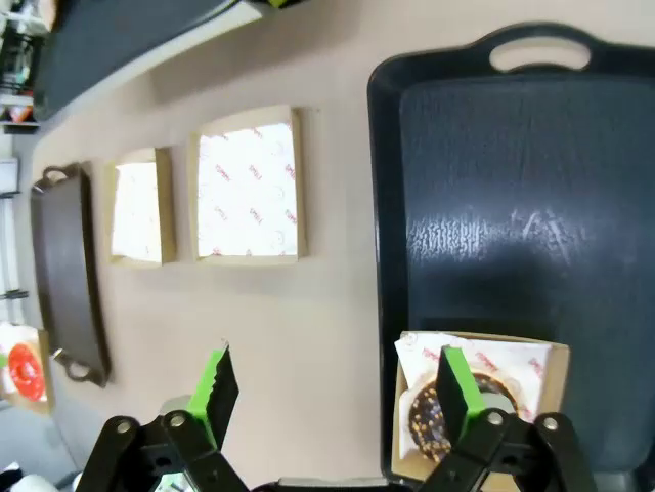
In camera coordinates, the point at (560,38) has a depth of 20.6 cm.
Measured from the camera, the point at (209,248) is 39.2 cm away.
The camera is separated from the point at (228,54) by 36.9 cm.
From the viewpoint of this photo, the point at (450,25) is 26.6 cm away.
The point at (139,169) appears at a camera distance of 44.7 cm.
The z-distance from the camera to the point at (115,169) is 47.4 cm.
As far as I can tell, the point at (79,150) is 53.3 cm from the camera.
